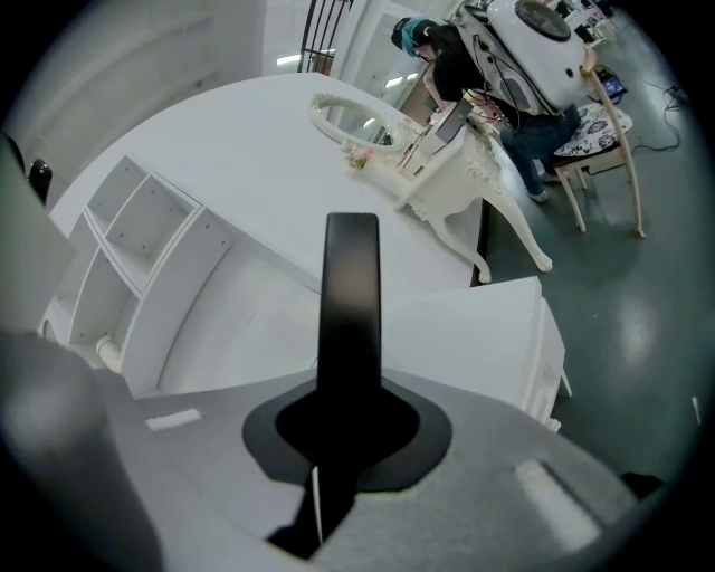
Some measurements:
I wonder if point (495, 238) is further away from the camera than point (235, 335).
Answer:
yes
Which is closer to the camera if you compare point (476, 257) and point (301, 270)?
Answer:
point (301, 270)
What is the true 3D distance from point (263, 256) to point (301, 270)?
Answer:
~19 cm
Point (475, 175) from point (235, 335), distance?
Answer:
~104 cm
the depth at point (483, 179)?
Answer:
~47 cm
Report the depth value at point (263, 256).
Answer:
~50 cm
